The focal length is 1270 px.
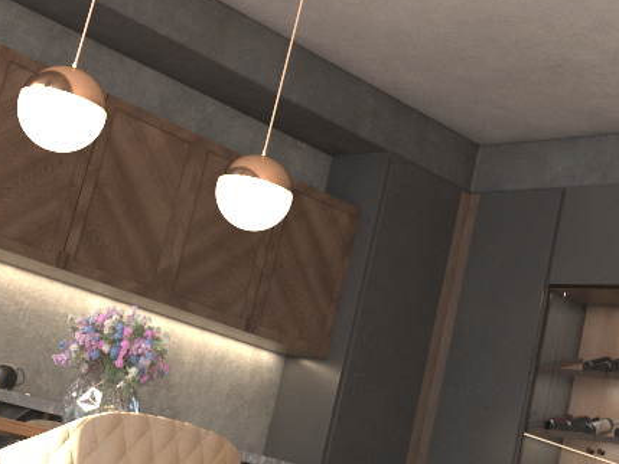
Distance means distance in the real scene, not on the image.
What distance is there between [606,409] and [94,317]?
3506 millimetres

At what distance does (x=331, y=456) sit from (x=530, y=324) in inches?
50.4

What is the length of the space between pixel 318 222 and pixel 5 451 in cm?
420

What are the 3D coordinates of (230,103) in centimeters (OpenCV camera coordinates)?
(-42, -70, 693)

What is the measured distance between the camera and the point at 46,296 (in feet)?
20.5

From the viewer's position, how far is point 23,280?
6181 millimetres

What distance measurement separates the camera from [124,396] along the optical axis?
356 cm

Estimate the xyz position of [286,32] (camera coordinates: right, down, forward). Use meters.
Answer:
(-0.12, -1.02, 6.56)

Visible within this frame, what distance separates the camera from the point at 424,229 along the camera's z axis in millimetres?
7240

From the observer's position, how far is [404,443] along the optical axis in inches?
279

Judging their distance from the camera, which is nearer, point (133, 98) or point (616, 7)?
point (616, 7)

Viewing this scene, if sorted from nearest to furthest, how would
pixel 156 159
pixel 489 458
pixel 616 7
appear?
pixel 616 7 < pixel 156 159 < pixel 489 458

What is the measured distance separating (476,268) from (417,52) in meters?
1.47

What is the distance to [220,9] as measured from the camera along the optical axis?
6.36 m

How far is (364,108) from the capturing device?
6.98m

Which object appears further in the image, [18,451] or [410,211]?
[410,211]

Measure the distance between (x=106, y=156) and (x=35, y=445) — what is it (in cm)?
345

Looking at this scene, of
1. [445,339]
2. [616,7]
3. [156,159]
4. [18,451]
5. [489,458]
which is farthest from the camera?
[445,339]

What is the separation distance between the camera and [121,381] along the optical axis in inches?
140

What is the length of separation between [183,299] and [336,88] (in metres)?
1.43

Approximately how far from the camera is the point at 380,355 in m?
6.99

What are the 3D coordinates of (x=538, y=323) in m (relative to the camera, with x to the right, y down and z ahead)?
(1.24, 0.50, 6.82)

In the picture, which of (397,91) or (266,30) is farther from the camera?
(397,91)
